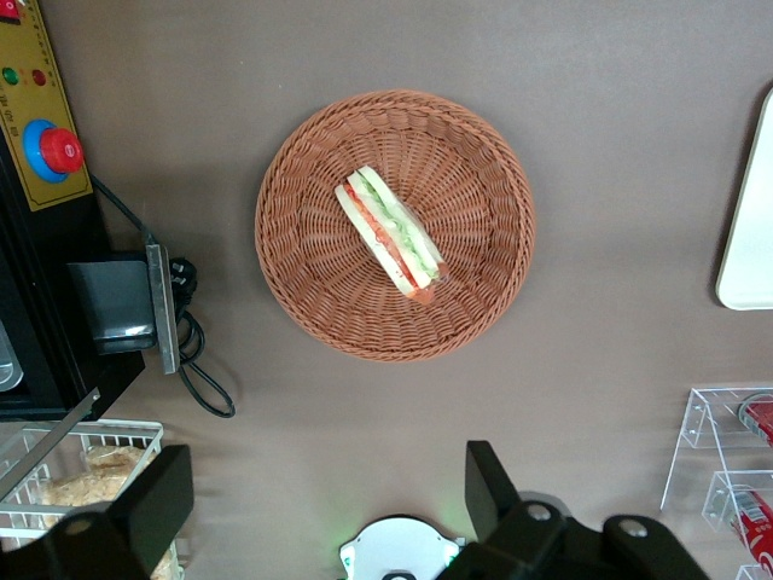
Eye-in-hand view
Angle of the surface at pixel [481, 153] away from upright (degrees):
26°
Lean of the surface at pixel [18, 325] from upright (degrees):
87°
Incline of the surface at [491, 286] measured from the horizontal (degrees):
61°
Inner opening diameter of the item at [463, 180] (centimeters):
27.5 centimetres
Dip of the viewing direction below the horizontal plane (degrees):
67°
